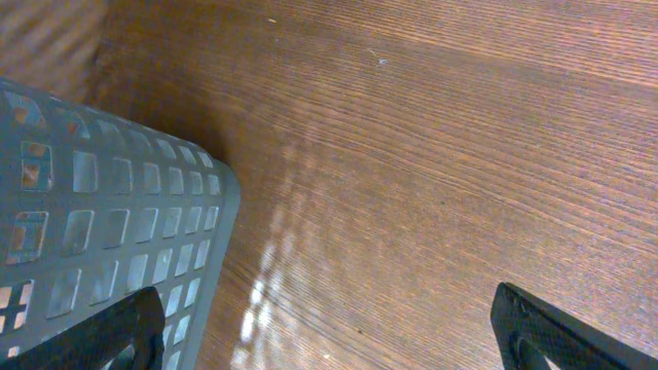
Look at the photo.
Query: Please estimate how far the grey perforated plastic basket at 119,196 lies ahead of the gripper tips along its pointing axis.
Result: Still 106 mm.
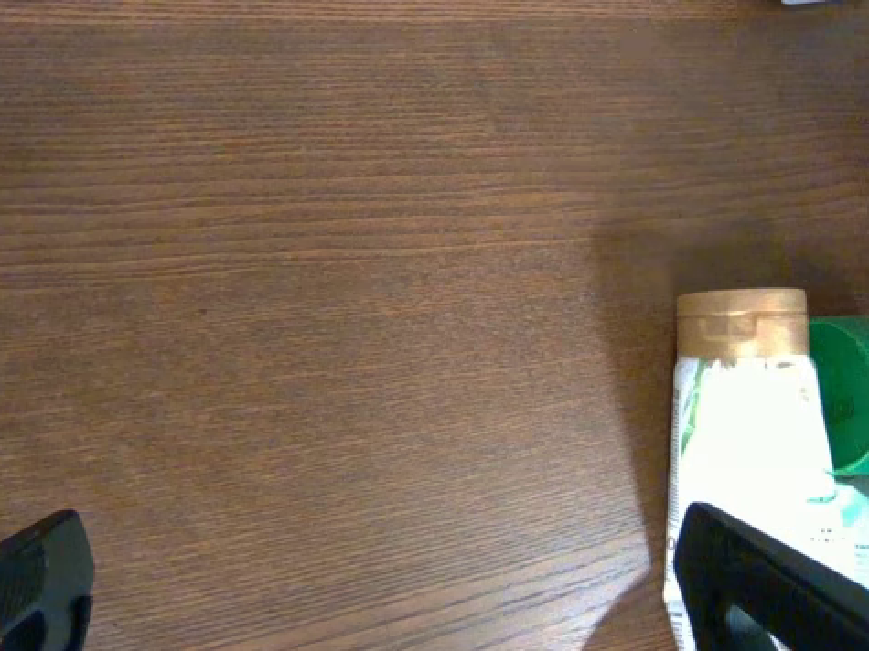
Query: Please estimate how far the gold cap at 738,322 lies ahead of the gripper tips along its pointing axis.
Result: Still 144 mm.
